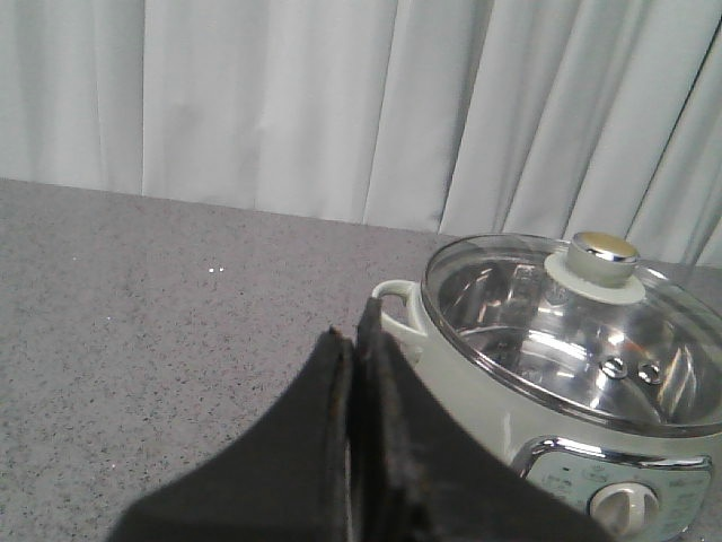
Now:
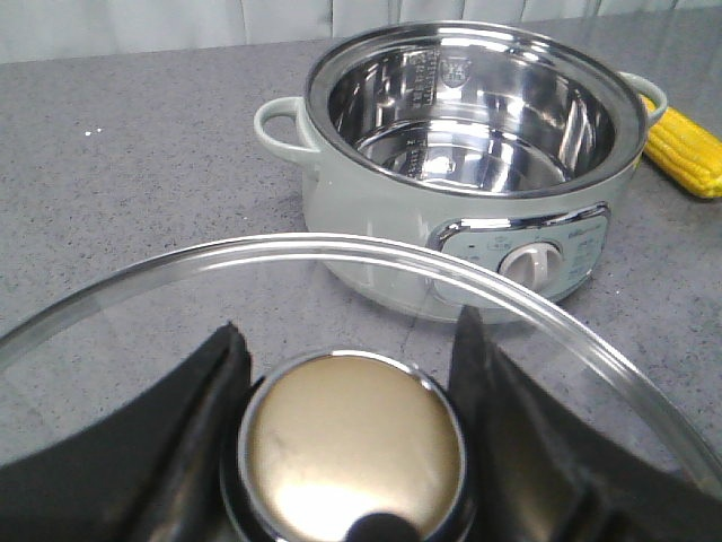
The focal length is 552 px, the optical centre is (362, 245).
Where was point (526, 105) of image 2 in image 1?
[628, 339]
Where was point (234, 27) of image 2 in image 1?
[354, 208]
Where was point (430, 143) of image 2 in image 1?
[524, 350]
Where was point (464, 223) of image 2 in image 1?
[560, 441]
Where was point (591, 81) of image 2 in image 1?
[700, 333]
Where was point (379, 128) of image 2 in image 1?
[479, 324]
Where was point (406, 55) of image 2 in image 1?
[517, 267]
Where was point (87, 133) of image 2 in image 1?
[210, 270]
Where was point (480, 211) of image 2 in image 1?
[576, 433]
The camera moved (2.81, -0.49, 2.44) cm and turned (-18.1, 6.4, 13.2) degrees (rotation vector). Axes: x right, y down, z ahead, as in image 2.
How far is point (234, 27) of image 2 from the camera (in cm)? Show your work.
In image 1: (354, 208)
Lens distortion: small
Corrected for the turn = (354, 208) rotated by (18.1, -6.4, -13.2) degrees = (259, 34)
Disparity in x = 259 − 234 = 25 px
Pixels from centre = 259 − 362 = -103 px
Depth = (focal length × move right − pixels from centre × move ahead) / disparity = (552 × 2.81 − (-103) × 2.44) / 25 = (1551.12 − (-251.32)) / 25 = 1802.44 / 25 = 72.1 cm
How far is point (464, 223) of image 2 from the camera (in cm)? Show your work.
In image 1: (560, 441)
Lens distortion: small
Corrected for the turn = (560, 441) rotated by (18.1, -6.4, -13.2) degrees = (502, 218)
Disparity in x = 502 − 464 = 38 px
Pixels from centre = 502 − 362 = 140 px
Depth = (focal length × move right − pixels from centre × move ahead) / disparity = (552 × 2.81 − 140 × 2.44) / 38 = (1551.12 − 341.6) / 38 = 1209.52 / 38 = 31.8 cm
